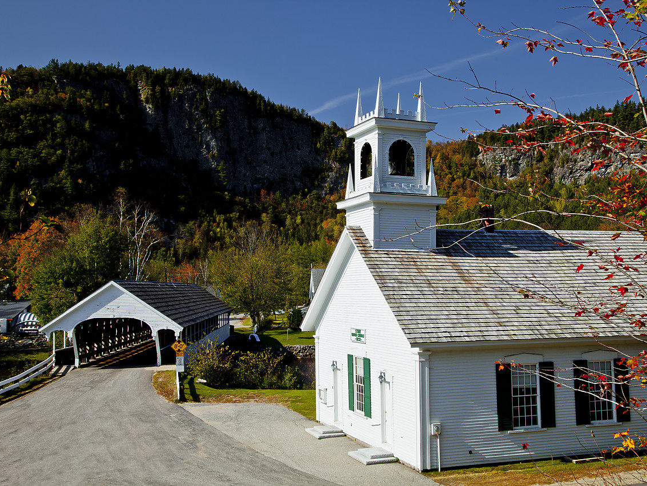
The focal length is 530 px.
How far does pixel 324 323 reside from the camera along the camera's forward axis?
709 inches

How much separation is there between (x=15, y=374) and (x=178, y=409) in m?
14.0

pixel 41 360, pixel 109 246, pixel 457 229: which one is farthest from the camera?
pixel 109 246

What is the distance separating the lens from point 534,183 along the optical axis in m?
5.89

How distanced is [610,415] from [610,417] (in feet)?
0.20

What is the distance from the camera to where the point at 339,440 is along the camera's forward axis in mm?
15340

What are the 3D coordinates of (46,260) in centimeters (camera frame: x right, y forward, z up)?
(-2090, 4028, -129)

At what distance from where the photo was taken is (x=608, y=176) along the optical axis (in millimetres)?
5493

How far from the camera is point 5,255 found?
55186 millimetres

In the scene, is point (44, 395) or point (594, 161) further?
point (44, 395)

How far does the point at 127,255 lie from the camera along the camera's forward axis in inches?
1997

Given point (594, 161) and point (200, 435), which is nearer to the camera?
point (594, 161)

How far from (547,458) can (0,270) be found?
12.9m

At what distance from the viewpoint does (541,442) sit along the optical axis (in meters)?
13.1

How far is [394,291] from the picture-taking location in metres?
13.7

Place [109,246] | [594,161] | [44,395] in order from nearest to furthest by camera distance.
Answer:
[594,161], [44,395], [109,246]

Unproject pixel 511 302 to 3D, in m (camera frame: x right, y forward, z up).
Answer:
(5.04, 14.15, -1.60)

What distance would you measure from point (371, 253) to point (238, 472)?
6695 mm

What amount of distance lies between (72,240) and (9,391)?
19716 millimetres

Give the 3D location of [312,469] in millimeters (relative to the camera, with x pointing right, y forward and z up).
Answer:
(-268, 12582, -5365)

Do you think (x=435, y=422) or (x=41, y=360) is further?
(x=41, y=360)

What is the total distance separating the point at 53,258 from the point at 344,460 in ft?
110

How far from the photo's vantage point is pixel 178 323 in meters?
27.7
